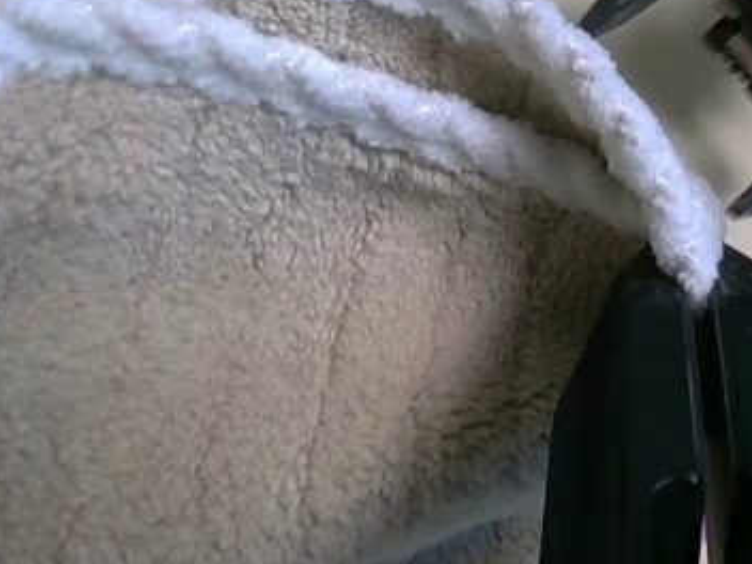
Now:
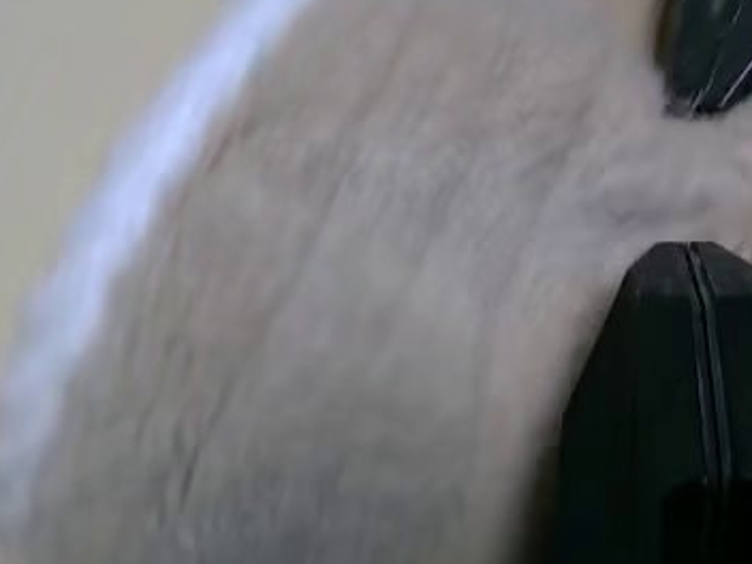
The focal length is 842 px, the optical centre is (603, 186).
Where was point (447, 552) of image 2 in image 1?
out of view
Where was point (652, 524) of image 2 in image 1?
on the gripper
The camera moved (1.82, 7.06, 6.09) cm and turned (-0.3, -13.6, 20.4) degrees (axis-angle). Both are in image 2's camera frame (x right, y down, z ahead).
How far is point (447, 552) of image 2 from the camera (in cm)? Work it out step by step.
Same point in image 1: out of view, so can't triangulate
Depth by eye: about 12.9 cm
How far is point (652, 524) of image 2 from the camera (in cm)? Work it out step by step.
Same point in image 1: it moves with the camera, so can't triangulate
Depth by eye: about 9.6 cm
